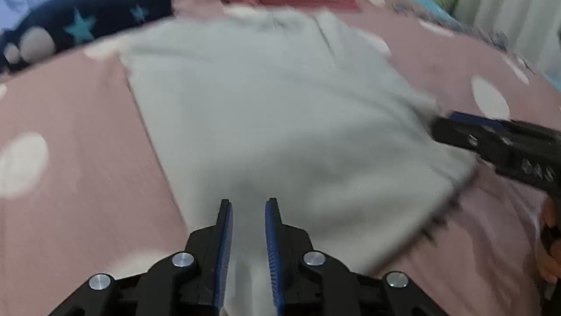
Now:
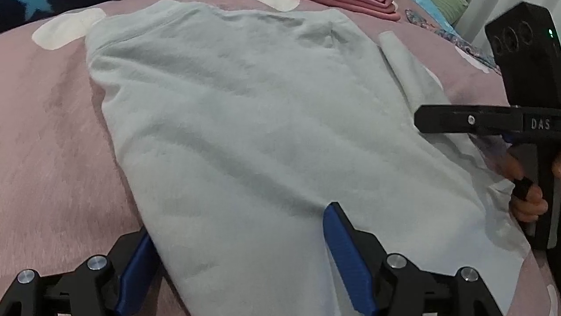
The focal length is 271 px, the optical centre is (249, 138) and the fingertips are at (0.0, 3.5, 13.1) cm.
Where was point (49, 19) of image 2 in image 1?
[92, 41]
